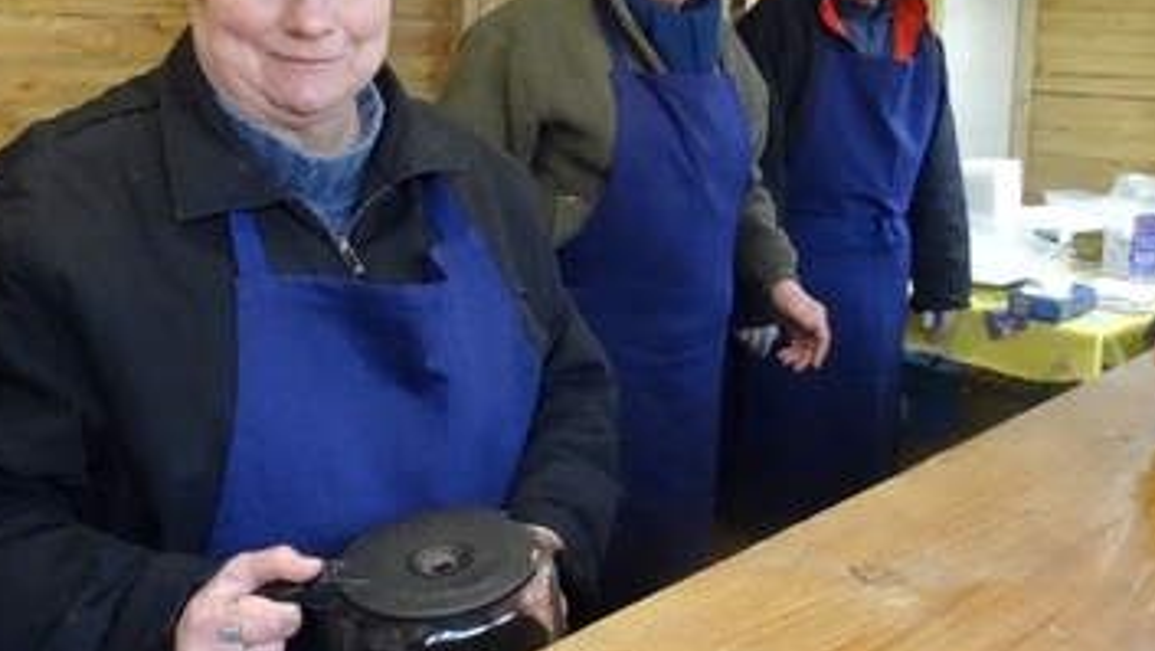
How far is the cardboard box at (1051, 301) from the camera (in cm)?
238.3
